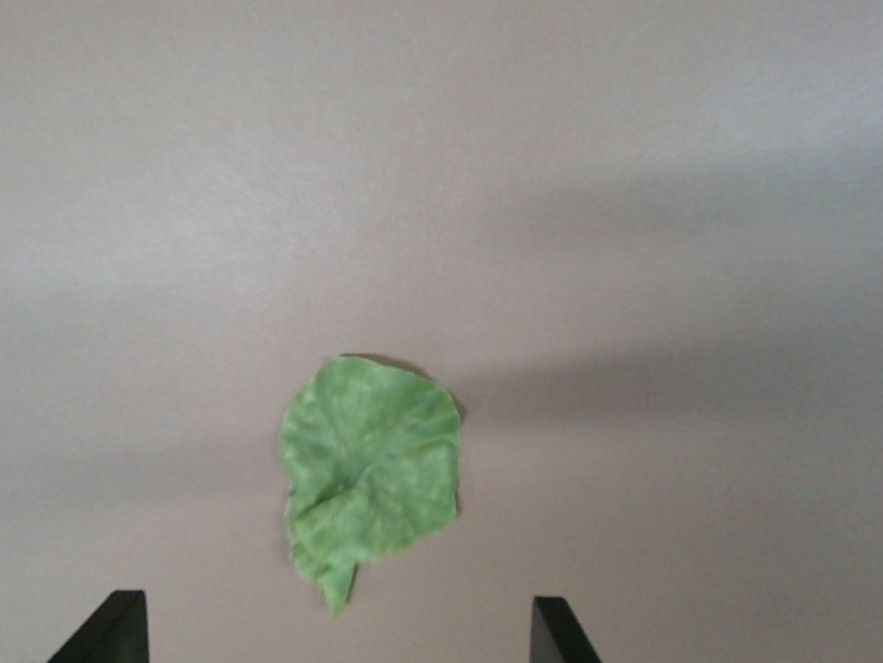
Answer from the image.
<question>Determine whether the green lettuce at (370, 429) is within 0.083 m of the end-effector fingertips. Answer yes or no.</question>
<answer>No.</answer>
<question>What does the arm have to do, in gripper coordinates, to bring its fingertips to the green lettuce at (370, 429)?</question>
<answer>Right 0.004 m; up 0.020 m; forward 0.191 m.</answer>
